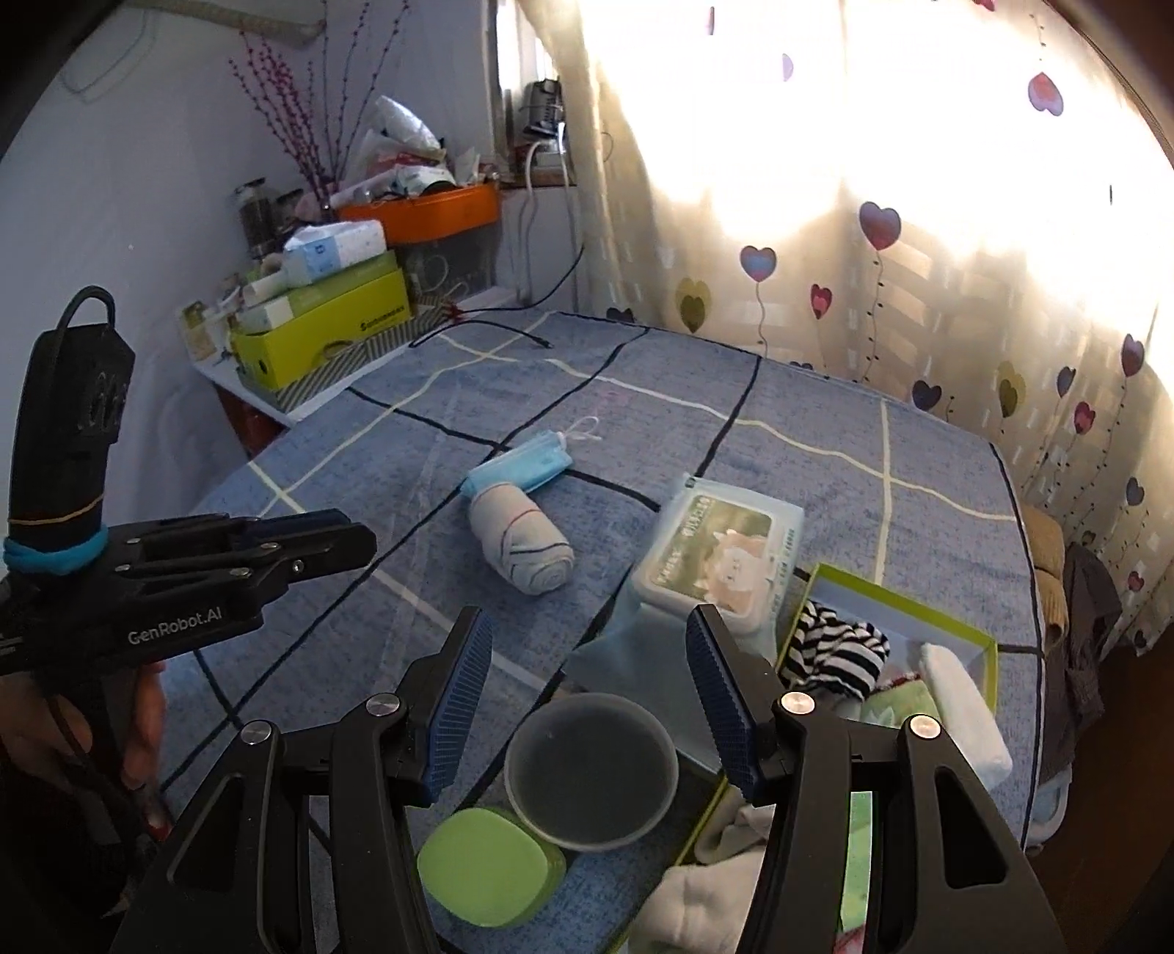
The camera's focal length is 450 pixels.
Operator: How wide is the white towel located at (519,538) from the gripper's point of view (centimeters)?
Robot: ~4.6 cm
Operator: From this vantage point, how far off is the white towel located at (519,538) (centimeters)?
Robot: ~27.1 cm
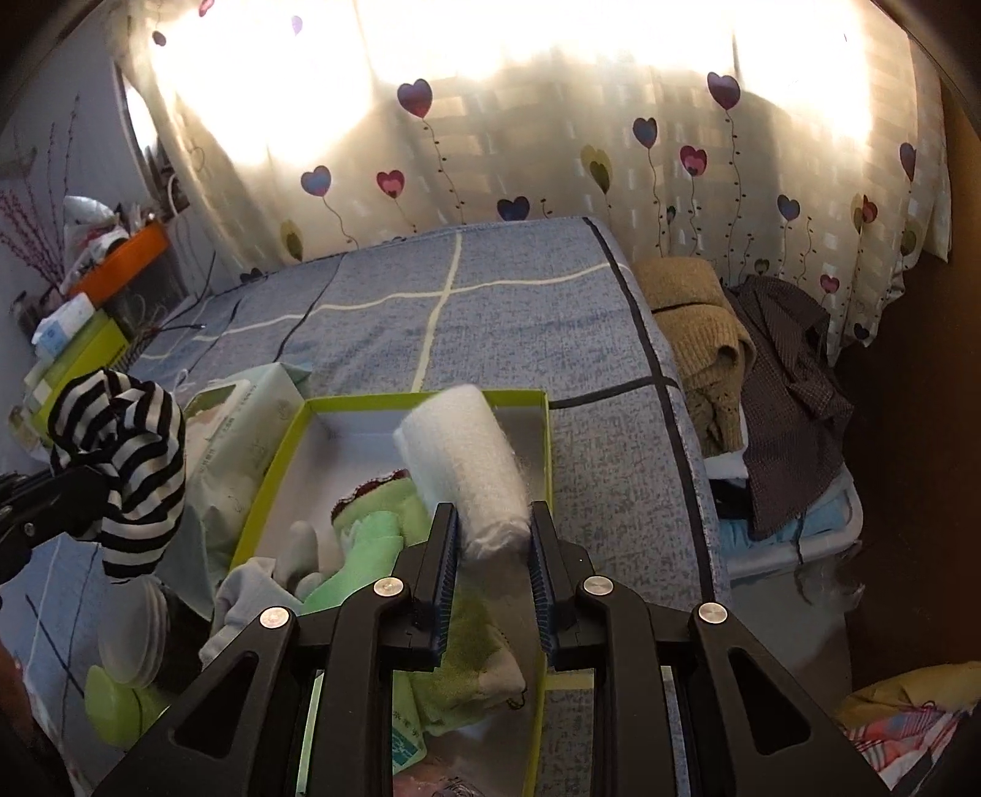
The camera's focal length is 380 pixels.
Operator: From this vantage point, how far off is the box located at (338,444) (centimeters)?
Robot: ~23.5 cm
